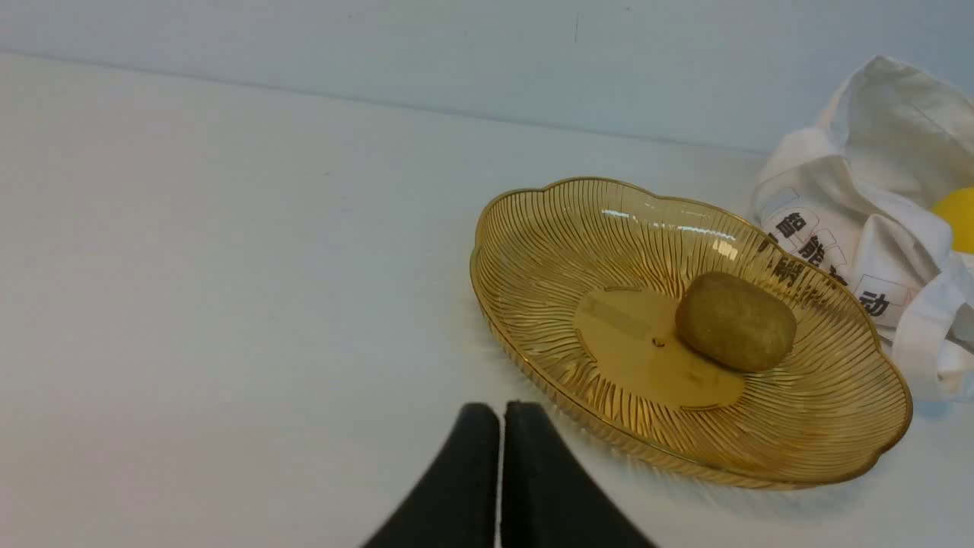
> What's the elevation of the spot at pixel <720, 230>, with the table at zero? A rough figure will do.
Its height is 0.03 m.
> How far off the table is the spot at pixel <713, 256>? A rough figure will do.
Its height is 0.02 m.
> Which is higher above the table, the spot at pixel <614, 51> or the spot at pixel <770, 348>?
The spot at pixel <614, 51> is higher.
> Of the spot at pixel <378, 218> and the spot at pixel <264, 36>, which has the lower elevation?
It's the spot at pixel <378, 218>.
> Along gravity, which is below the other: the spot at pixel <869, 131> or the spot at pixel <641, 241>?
It's the spot at pixel <641, 241>.
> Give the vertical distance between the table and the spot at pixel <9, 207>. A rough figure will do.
It's 0.00 m up.
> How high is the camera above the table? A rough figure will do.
The camera is at 0.25 m.
